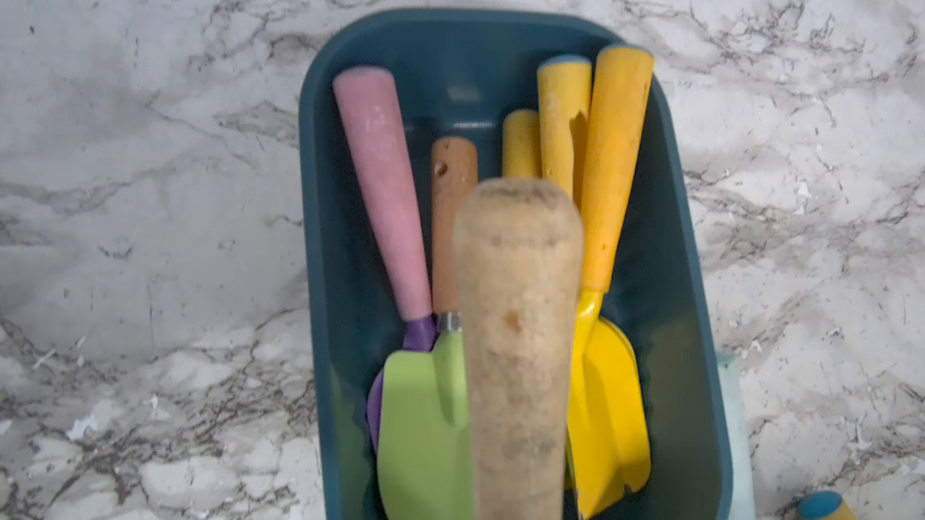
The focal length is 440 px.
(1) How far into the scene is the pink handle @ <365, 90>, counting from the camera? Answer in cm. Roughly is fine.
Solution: About 18 centimeters.
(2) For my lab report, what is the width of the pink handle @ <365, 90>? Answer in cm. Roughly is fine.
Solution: About 2 centimeters.
